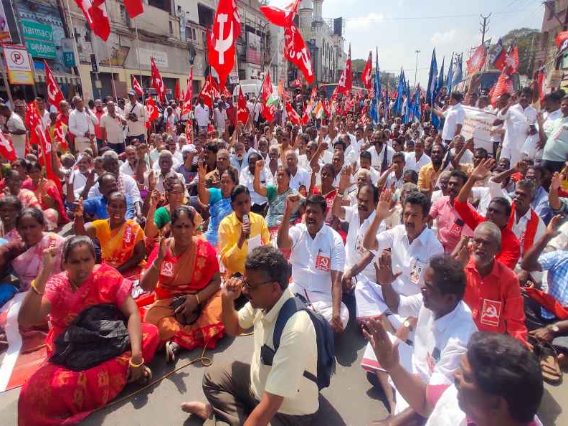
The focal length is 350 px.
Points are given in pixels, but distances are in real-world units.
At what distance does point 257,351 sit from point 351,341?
4.98 ft

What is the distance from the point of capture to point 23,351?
9.96ft

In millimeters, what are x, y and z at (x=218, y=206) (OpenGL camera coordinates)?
(-922, 86, -4905)

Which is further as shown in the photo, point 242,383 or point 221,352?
point 221,352

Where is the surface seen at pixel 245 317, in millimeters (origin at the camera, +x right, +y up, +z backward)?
(-250, -682, -2276)

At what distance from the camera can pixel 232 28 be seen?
6.38m

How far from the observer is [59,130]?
7.51m

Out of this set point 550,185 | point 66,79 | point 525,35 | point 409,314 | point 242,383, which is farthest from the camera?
point 525,35

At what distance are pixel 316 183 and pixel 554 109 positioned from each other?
4.21m

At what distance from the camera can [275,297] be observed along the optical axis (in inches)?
73.2

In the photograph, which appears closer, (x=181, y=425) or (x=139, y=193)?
(x=181, y=425)

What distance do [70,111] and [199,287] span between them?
727cm

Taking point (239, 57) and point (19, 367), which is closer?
point (19, 367)

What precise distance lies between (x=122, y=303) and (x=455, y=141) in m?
6.62

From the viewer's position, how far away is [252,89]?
19504 mm

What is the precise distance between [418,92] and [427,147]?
24.3 ft

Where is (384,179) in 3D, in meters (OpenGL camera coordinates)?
(1.63, 0.54, -5.62)

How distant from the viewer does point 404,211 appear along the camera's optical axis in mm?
3143

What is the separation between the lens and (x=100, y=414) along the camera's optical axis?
2.47m

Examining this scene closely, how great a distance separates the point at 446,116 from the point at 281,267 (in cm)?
767

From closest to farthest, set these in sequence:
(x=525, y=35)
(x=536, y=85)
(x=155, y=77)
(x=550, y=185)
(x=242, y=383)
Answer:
(x=242, y=383), (x=550, y=185), (x=536, y=85), (x=155, y=77), (x=525, y=35)

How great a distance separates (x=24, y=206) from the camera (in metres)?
4.27

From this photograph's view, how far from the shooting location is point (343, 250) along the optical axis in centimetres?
324
